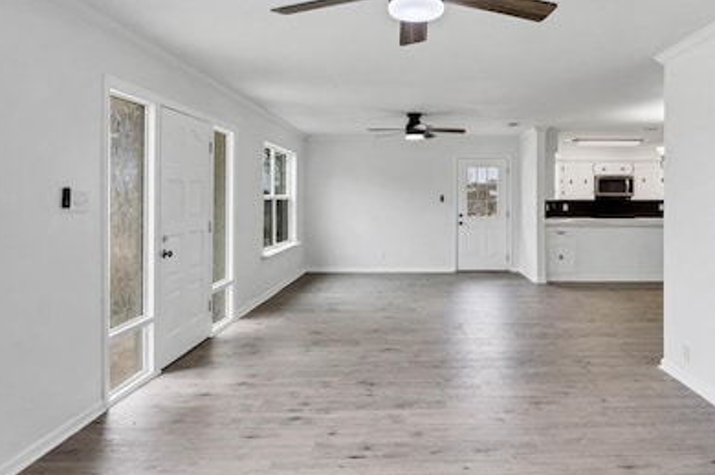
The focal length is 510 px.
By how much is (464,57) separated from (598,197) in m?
6.17

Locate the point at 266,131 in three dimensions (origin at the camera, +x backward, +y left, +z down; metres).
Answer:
(-6.40, 1.10, -1.36)

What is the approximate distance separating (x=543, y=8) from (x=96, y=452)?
3.05 metres

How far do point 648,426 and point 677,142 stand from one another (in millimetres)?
1938

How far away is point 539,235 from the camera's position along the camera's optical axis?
7.17 m

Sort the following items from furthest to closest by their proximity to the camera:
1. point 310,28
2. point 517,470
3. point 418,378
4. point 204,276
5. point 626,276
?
point 626,276
point 204,276
point 418,378
point 310,28
point 517,470

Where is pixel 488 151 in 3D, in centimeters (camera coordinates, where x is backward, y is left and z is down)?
(-826, -225, -147)

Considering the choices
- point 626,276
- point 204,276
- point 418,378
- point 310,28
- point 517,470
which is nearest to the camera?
point 517,470

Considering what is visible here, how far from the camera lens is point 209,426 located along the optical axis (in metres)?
3.14

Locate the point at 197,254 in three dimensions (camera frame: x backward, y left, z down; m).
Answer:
(-4.53, 1.33, 0.11)

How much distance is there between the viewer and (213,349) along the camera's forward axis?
4.63 meters

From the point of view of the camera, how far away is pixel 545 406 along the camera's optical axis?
3.17 meters

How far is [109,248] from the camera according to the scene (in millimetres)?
3438

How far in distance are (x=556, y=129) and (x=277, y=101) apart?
13.9ft

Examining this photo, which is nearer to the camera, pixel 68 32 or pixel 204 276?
pixel 68 32

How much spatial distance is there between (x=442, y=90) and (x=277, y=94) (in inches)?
66.0

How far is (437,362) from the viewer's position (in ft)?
13.4

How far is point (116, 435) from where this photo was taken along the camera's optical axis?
308 centimetres

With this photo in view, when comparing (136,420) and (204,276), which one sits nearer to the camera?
(136,420)

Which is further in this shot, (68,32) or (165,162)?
(165,162)

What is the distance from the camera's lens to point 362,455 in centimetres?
270

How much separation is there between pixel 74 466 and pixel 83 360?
2.06ft

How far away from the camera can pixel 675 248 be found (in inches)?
136
